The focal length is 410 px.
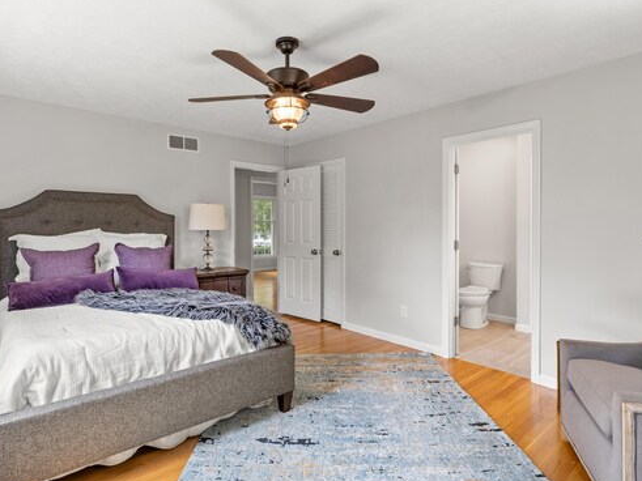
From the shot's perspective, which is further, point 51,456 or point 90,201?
point 90,201

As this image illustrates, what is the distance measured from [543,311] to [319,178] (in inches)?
113

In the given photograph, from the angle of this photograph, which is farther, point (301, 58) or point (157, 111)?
point (157, 111)

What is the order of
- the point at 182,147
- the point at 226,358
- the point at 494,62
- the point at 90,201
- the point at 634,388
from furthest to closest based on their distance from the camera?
the point at 182,147, the point at 90,201, the point at 494,62, the point at 226,358, the point at 634,388

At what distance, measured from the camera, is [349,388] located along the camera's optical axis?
3162 millimetres

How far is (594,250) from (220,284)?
3.38 meters

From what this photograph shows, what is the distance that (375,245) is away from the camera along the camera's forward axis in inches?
183

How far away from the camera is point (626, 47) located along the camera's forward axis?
276 centimetres

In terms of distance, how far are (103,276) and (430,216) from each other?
3.01m

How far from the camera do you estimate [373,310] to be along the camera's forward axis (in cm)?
472

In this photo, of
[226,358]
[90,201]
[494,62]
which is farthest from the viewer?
[90,201]

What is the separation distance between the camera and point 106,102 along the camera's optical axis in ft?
12.1

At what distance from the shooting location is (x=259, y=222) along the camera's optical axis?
420 inches

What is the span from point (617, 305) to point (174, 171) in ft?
13.9

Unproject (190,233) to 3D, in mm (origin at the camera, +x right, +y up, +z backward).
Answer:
(-1528, 85, -4709)

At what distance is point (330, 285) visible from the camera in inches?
205

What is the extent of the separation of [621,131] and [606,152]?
0.16 m

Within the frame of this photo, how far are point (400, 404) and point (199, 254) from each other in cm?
291

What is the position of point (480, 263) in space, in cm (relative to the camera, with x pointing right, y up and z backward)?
(209, -30, -549)

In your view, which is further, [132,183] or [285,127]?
[132,183]

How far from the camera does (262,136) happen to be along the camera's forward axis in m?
5.16

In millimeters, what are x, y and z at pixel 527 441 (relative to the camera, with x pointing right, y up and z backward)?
(1195, -1164, -2464)

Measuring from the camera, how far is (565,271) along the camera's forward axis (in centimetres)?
322
